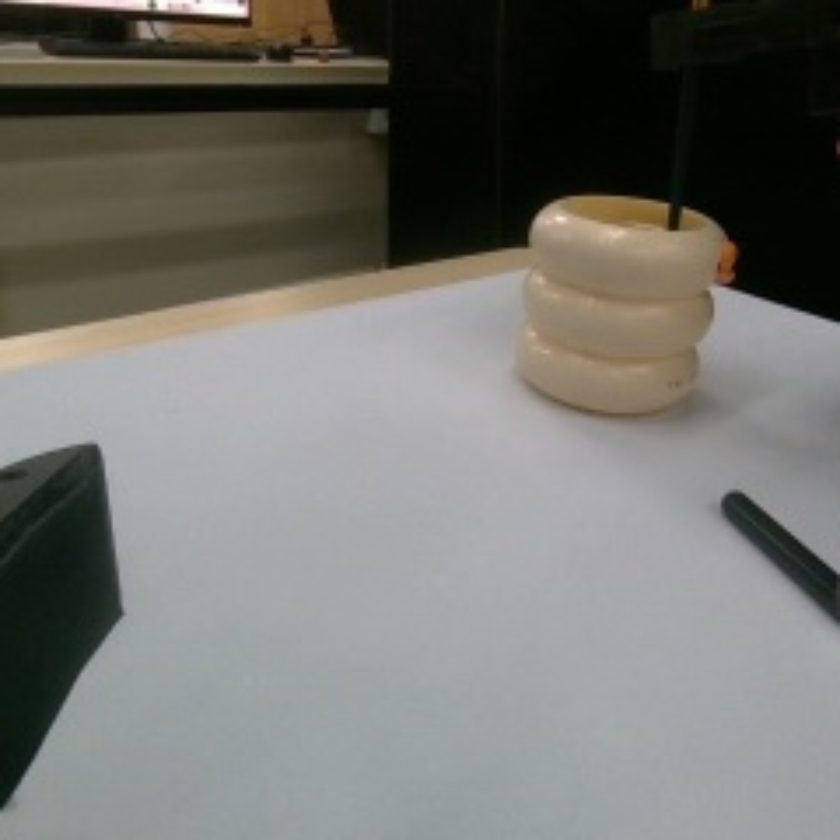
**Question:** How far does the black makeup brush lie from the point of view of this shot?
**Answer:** 30.0 centimeters.

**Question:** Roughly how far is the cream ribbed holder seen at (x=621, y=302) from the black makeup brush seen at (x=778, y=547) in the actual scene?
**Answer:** 14.0 centimeters.

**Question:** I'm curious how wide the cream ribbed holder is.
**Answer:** 9.7 centimeters.

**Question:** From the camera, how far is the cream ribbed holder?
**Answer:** 37.8 centimeters.

